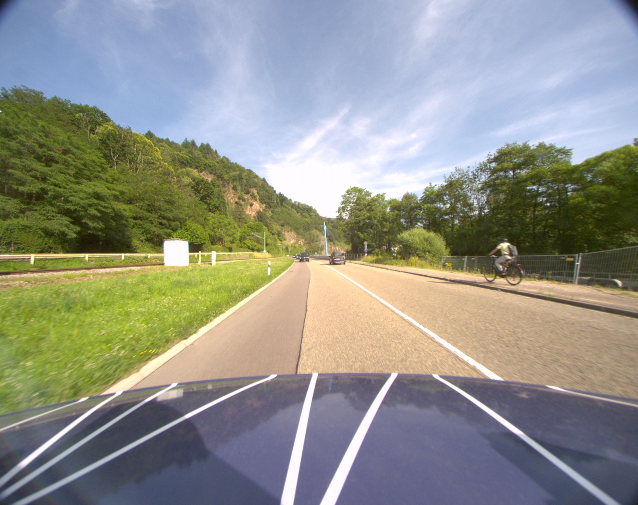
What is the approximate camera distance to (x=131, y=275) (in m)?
14.5

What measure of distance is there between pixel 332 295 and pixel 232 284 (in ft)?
15.9

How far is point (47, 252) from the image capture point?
69.2 ft

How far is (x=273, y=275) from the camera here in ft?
53.8

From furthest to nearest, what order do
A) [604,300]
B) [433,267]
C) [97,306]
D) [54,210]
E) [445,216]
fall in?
[445,216] → [54,210] → [433,267] → [604,300] → [97,306]

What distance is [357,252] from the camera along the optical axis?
172 ft

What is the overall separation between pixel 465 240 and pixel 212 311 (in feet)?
98.8

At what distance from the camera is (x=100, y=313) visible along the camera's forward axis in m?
5.85

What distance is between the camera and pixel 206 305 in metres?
6.80

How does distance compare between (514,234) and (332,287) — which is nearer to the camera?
(332,287)

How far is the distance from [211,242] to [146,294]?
61548 millimetres

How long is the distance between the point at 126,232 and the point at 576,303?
38769 mm

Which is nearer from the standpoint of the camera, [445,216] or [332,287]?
[332,287]

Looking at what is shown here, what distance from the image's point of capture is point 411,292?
9200mm

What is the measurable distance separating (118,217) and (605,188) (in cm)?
4446

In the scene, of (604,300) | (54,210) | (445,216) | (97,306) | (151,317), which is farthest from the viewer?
(445,216)

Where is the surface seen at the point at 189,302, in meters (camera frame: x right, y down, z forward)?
(-4.07, 1.57, 7.27)

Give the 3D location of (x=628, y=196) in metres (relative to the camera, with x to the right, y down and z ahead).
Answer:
(21.46, -3.85, 16.62)

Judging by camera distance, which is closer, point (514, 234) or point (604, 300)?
point (604, 300)

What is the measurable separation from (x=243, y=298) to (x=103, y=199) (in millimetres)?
24884

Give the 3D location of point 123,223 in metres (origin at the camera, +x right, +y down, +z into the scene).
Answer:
(-24.38, -3.63, 28.95)

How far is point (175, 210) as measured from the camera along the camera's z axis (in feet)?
131

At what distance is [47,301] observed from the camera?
6.00 metres
